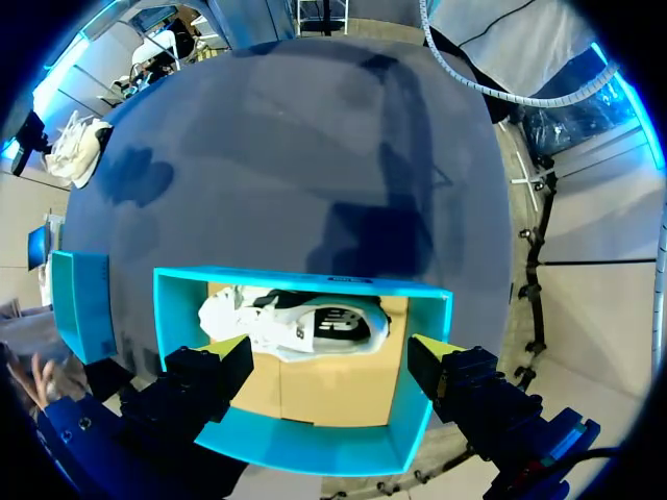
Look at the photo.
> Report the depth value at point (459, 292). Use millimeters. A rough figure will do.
347
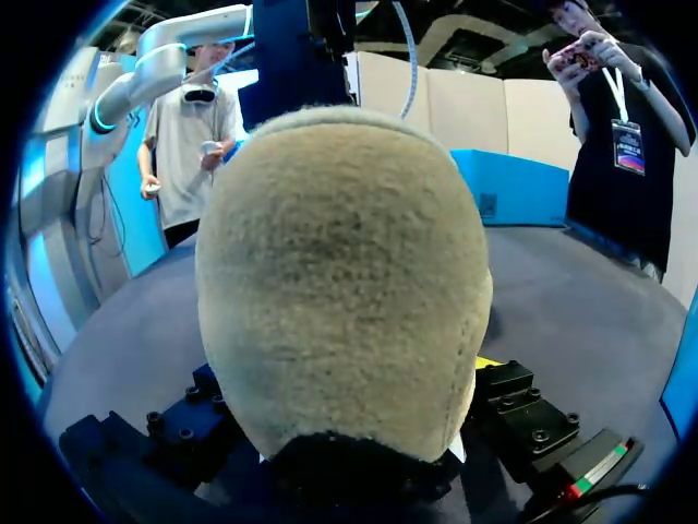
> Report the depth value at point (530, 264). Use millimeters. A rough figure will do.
238
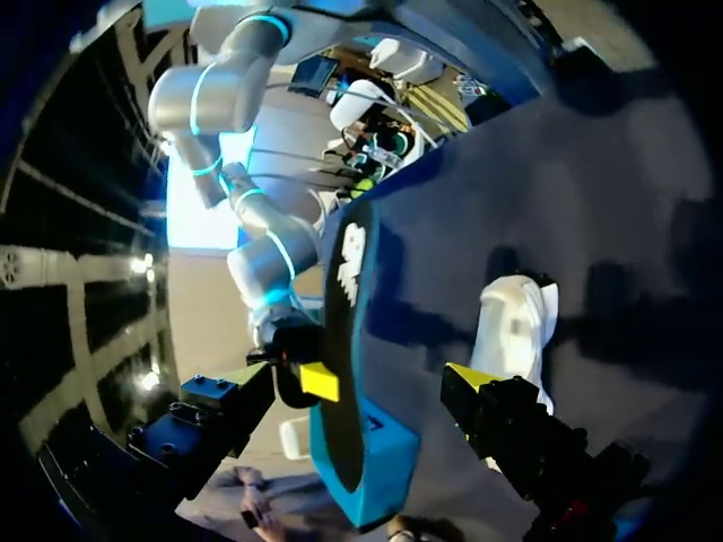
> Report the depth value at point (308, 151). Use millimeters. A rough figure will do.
2053
